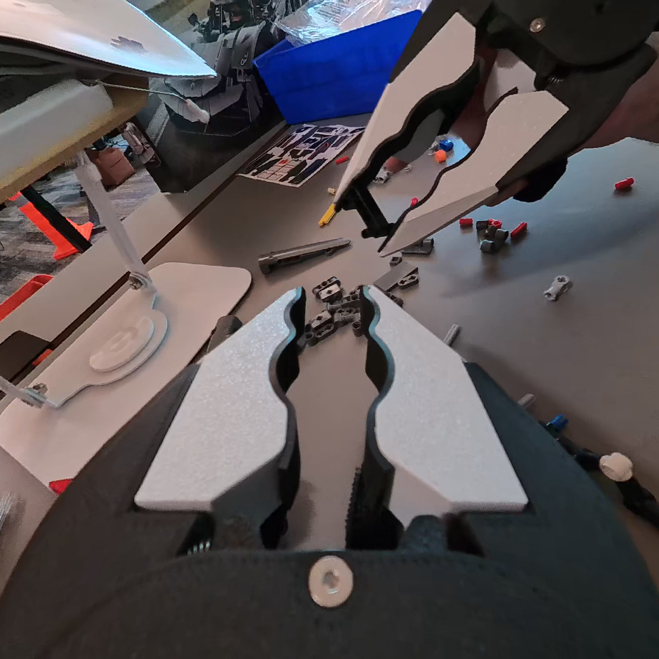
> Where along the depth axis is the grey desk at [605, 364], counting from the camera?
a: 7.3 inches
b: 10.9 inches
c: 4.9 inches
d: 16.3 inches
a
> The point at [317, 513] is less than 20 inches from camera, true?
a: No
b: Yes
b
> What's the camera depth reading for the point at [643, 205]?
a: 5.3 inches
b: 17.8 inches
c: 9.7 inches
c
